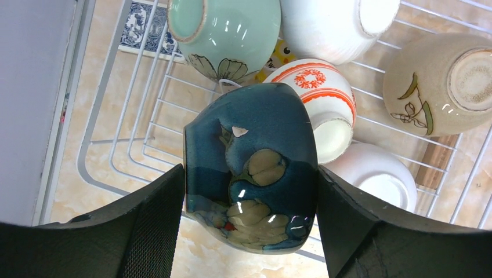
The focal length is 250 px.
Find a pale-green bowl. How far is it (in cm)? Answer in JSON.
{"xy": [226, 29], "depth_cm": 21.4}
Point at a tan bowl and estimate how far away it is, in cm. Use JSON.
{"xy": [441, 81], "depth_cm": 23.7}
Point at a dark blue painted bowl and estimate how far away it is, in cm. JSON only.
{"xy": [249, 168], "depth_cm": 12.3}
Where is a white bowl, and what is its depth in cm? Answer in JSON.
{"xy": [331, 26], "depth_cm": 21.1}
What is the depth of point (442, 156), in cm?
31.8
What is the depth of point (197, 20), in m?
0.209
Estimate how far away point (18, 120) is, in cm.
32.6
